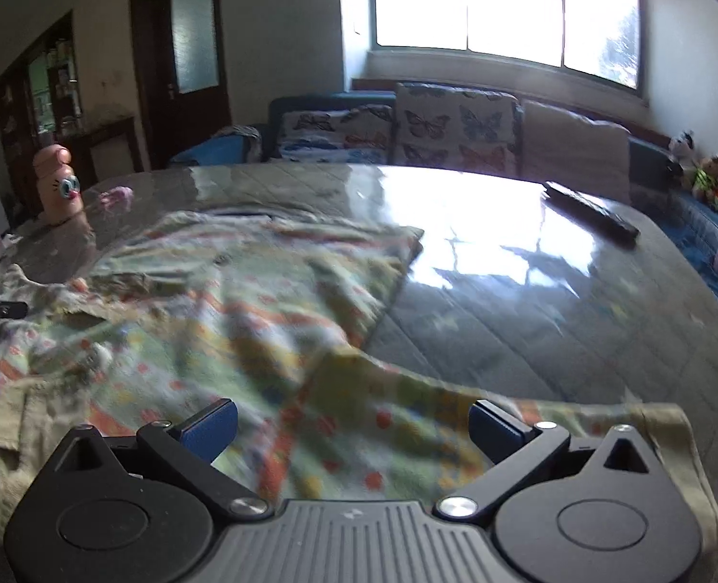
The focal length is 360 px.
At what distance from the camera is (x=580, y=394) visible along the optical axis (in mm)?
179

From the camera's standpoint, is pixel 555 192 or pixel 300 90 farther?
pixel 300 90

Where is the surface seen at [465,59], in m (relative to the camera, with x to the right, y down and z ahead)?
(0.743, -1.634, 2.037)

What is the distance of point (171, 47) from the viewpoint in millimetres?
2075

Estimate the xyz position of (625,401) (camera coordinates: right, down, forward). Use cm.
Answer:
(16.7, 6.5, 17.0)

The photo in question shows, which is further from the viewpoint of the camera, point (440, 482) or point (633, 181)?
point (633, 181)

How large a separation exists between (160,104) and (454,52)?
230.7cm

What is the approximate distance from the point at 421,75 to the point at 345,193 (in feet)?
7.467

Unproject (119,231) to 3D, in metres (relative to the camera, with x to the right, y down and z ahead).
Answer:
(-0.334, -0.090, 0.415)

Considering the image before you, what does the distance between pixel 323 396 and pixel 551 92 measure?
2.695m

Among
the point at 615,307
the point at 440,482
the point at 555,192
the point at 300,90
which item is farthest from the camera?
the point at 300,90

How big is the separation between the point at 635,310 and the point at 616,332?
4.9 cm

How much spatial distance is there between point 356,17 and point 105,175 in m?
2.556

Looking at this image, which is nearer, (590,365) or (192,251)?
(590,365)

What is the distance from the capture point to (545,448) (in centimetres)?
7.3

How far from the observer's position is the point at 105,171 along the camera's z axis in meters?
2.557

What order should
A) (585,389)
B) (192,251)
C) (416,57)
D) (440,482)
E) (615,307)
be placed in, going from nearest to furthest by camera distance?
1. (440,482)
2. (585,389)
3. (615,307)
4. (192,251)
5. (416,57)

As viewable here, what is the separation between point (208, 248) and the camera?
349 mm

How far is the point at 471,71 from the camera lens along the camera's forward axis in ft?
6.789

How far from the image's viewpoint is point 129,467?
0.073m

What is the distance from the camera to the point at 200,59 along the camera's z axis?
2192 millimetres

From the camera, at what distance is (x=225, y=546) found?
0.042 meters

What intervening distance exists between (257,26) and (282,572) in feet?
8.021
